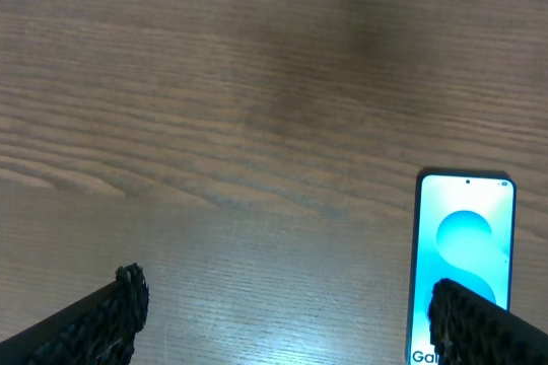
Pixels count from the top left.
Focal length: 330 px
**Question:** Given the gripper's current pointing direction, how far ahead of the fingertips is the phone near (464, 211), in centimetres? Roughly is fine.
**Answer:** ~15 centimetres.

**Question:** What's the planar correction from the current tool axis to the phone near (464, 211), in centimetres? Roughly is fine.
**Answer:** Right by 14 centimetres / down by 6 centimetres.

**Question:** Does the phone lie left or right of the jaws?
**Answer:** Right.

